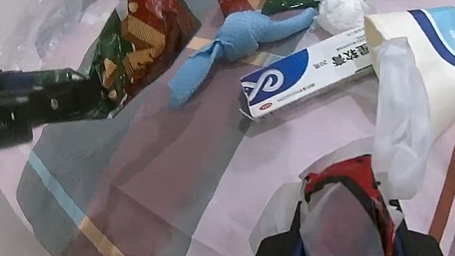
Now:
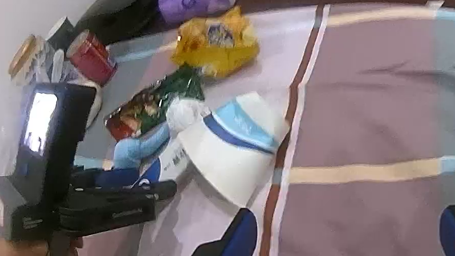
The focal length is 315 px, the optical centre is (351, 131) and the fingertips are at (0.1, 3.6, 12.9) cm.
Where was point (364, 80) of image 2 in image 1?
out of view
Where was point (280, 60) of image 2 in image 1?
out of view
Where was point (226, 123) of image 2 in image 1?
[441, 33]
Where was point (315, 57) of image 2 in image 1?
out of view
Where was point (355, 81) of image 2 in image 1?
out of view
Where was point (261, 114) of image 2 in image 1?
out of view
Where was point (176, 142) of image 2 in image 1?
[345, 37]
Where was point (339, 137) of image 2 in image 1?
out of view
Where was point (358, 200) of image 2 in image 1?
out of view
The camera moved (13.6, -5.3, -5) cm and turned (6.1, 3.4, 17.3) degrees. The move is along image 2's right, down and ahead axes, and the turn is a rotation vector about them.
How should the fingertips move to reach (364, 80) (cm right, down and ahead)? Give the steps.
Match in image 1: out of view, so can't triangulate
Depth by eye: about 31.5 cm
Right of the camera = (x - centre x) * depth / focal length = (364 - 351) * 31.5 / 315 = 1.3 cm
Down from the camera = (y - centre y) * depth / focal length = (80 - 131) * 31.5 / 315 = -5.1 cm
Offset = (right, down, depth) - fingertips = (1.3, -5.1, 31.5) - (0.1, 3.6, 12.9) = (1.2, -8.7, 18.6) cm
Between the fingers? no
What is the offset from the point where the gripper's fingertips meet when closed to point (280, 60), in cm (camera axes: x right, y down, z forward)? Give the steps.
Match in image 1: out of view, so can't triangulate
Depth by eye: about 35.2 cm
Right of the camera: about -8.2 cm
Down from the camera: about -8.2 cm
Offset = (right, down, depth) - fingertips = (-8.2, -8.2, 35.2) - (0.1, 3.6, 12.9) = (-8.3, -11.8, 22.3) cm
Between the fingers? no
